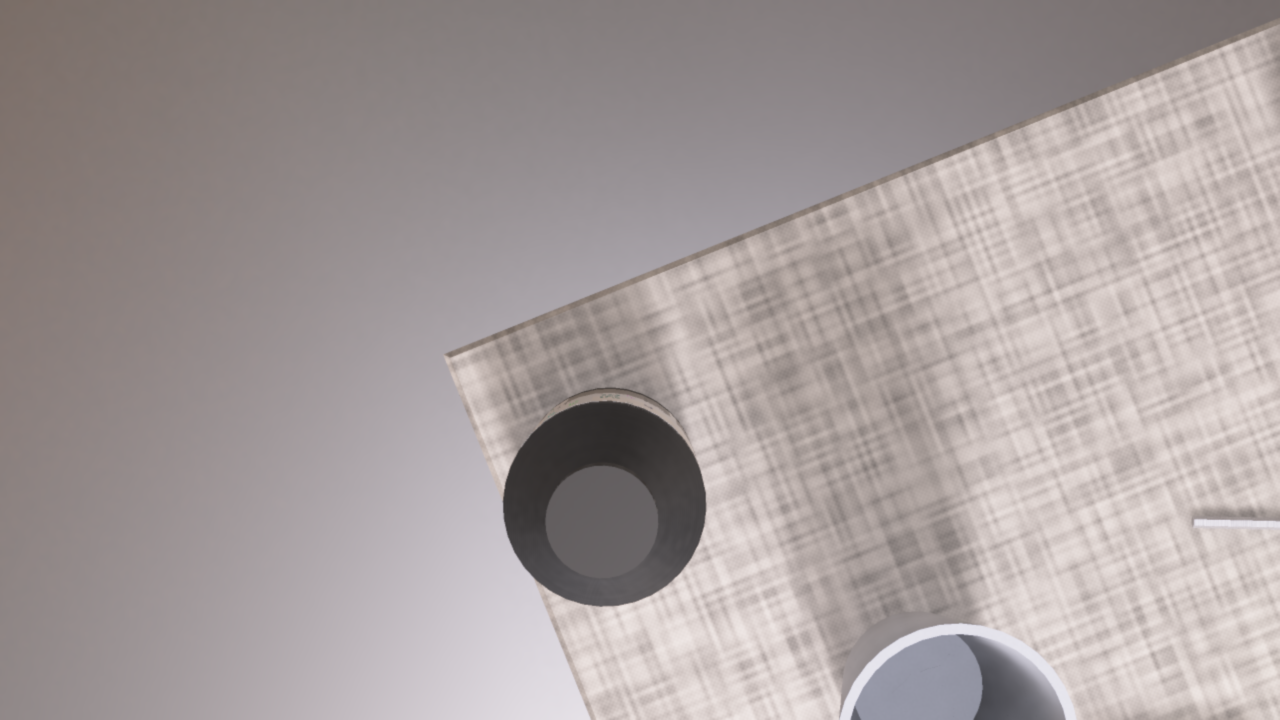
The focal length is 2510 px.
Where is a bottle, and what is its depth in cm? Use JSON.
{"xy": [605, 498], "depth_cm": 66.6}
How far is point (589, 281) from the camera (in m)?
1.54
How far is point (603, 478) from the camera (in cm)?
66.6
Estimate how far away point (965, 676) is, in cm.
83.6
